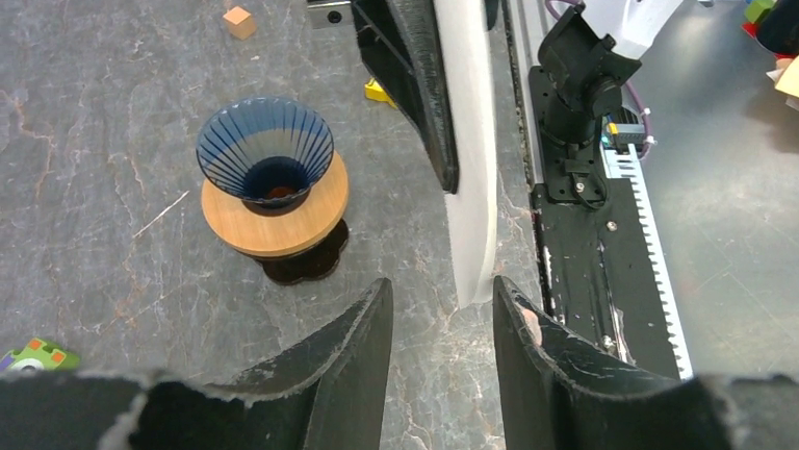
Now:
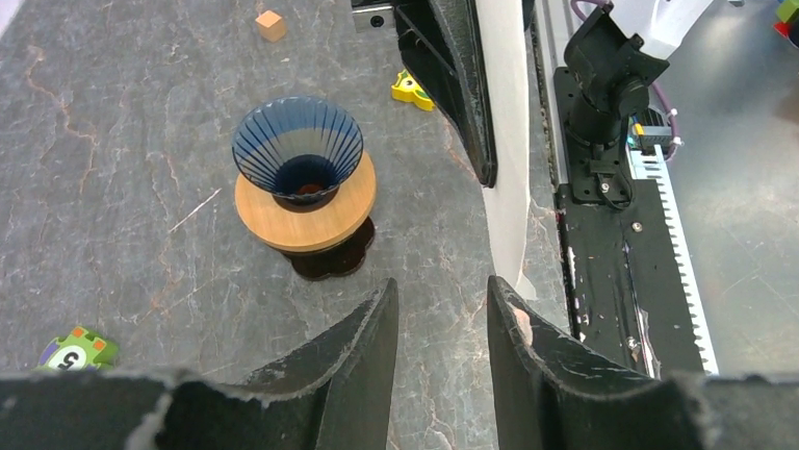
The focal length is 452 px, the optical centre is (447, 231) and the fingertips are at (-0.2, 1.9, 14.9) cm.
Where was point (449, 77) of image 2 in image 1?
[409, 76]
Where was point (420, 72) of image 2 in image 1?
[381, 71]
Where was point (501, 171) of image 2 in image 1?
[463, 175]
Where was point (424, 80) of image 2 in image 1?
[385, 79]
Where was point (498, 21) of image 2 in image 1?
[455, 17]
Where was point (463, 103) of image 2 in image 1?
[422, 104]
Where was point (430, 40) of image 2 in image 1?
[388, 37]
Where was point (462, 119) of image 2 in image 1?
[423, 120]
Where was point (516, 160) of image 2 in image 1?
[476, 165]
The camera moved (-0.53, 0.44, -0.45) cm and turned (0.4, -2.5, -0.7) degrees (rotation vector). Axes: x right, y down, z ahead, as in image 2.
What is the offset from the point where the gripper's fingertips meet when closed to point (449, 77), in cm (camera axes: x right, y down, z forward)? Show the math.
In image 1: (409, 76)
Lens distortion: small, but the point shifts too little to triangulate reliably
Depth by eye ≈ 17.8 cm
Right of the camera = (x - centre x) · depth / focal length = (449 - 447) · 17.8 / 452 = 0.1 cm
Down from the camera = (y - centre y) · depth / focal length = (77 - 231) · 17.8 / 452 = -6.1 cm
From the fingertips = (right, down, depth) - fingertips = (0.1, -6.1, 17.8) - (-0.2, 1.9, 14.9) = (0.3, -8.0, 2.9) cm
Is that point where the fingertips would close? no
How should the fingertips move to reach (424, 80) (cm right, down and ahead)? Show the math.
In image 1: (385, 79)
Lens distortion: small, but the point shifts too little to triangulate reliably
Depth by eye ≈ 18.7 cm
Right of the camera = (x - centre x) · depth / focal length = (424 - 447) · 18.7 / 452 = -1.0 cm
Down from the camera = (y - centre y) · depth / focal length = (80 - 231) · 18.7 / 452 = -6.2 cm
From the fingertips = (right, down, depth) - fingertips = (-1.0, -6.2, 18.7) - (-0.2, 1.9, 14.9) = (-0.8, -8.1, 3.8) cm
Is that point where the fingertips would close? no
